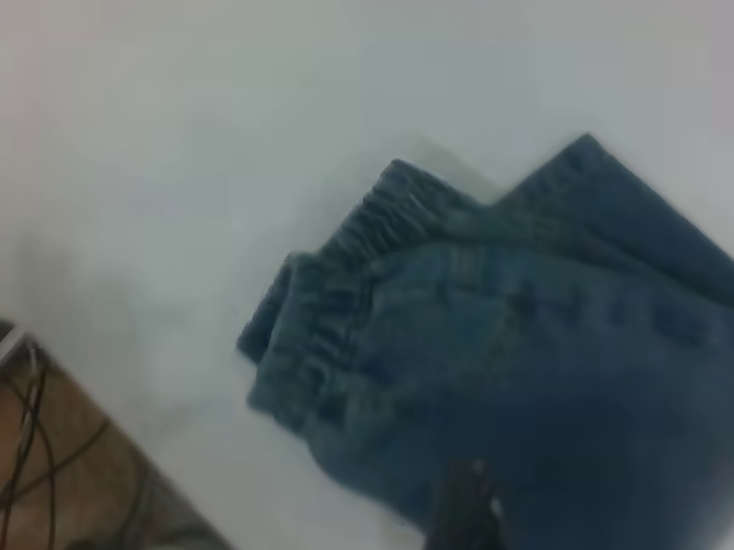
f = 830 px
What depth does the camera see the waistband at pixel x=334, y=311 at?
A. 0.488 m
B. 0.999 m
A. 0.488 m
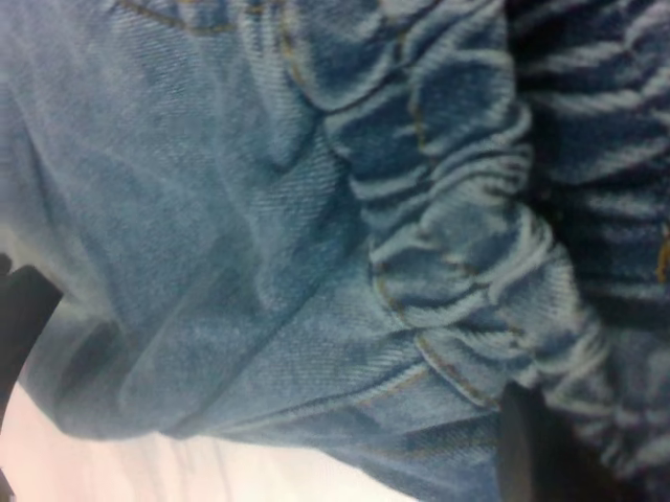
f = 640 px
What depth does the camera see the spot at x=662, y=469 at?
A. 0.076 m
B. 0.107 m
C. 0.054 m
B. 0.107 m
